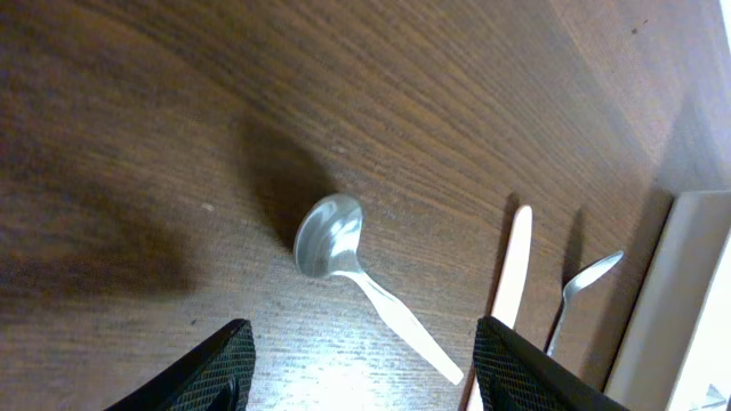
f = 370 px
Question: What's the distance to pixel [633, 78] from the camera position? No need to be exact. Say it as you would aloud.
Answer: Twenty-four centimetres.

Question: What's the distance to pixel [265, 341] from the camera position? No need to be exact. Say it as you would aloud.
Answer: Twelve centimetres.

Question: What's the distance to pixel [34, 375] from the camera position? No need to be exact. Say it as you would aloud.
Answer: Eight centimetres.

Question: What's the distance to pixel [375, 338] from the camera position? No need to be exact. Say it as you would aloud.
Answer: Fifteen centimetres.

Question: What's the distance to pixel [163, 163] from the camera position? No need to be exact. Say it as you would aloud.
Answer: Nine centimetres.

